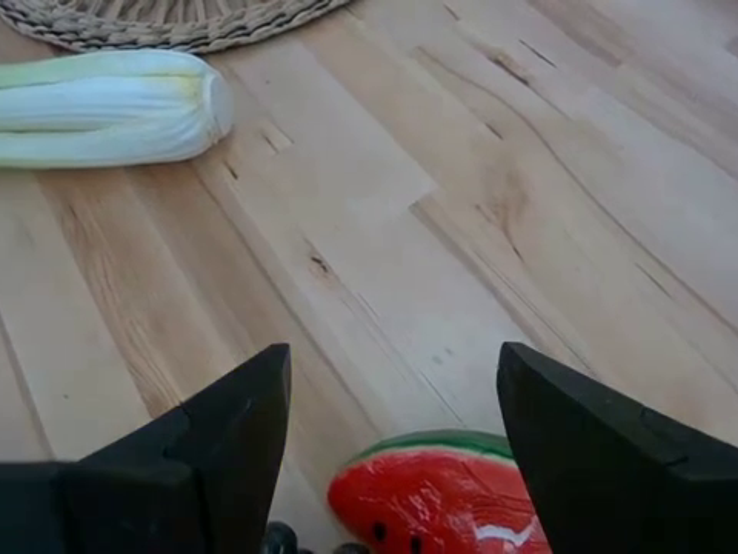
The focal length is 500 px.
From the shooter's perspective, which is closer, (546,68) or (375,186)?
(375,186)

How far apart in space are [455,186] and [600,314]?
9.2 cm

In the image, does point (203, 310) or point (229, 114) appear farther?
point (229, 114)

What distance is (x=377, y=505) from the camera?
0.180m

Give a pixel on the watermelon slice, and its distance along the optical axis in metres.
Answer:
[445,496], 0.171 metres

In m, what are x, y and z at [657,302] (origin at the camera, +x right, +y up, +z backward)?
(0.127, -0.011, -0.224)

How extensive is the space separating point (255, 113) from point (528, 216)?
16.3 centimetres

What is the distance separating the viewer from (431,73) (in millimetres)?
291

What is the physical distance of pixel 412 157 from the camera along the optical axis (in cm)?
26.7

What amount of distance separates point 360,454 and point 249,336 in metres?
0.077

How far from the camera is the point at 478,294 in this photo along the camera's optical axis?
0.231m

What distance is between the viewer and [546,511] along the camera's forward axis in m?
0.084

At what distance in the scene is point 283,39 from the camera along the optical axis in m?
0.312

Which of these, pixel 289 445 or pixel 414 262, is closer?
pixel 289 445

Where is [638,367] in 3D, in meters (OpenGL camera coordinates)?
(0.113, -0.038, -0.213)

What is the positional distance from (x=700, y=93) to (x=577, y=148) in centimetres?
7.7

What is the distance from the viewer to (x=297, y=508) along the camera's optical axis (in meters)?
0.198

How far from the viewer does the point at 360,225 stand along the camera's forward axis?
251 mm
